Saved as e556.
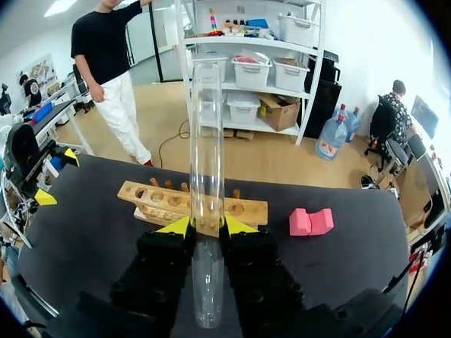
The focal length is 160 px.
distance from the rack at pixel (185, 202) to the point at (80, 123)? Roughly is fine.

338 cm

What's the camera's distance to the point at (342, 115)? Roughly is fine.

116 cm

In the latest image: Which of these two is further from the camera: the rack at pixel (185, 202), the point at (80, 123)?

The point at (80, 123)

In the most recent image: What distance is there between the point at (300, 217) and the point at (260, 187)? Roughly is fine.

12 cm

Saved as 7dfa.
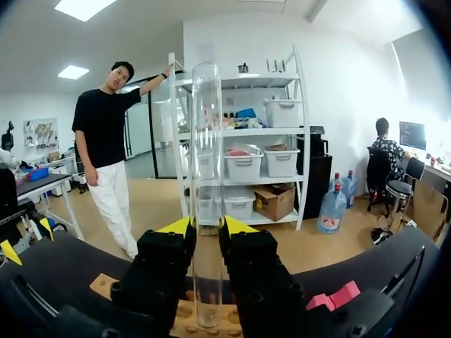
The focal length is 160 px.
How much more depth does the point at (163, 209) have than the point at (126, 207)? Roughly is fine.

91 cm

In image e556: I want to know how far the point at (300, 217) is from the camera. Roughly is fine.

26 cm

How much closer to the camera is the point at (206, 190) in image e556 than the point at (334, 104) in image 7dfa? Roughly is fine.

141 cm

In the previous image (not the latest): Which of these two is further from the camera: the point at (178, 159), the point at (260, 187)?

The point at (178, 159)

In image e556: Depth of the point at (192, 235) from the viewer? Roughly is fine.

10 cm

